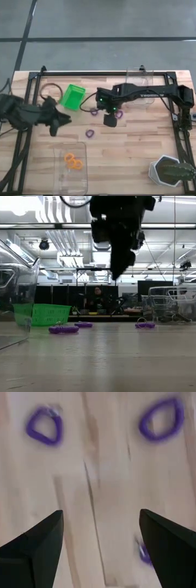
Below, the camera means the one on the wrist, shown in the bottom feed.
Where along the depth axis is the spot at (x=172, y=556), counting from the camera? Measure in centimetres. Around 8 cm
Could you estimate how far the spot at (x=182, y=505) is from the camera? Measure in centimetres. Around 21 cm
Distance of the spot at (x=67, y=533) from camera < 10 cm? No
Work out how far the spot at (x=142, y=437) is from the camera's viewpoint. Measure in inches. Around 8 in
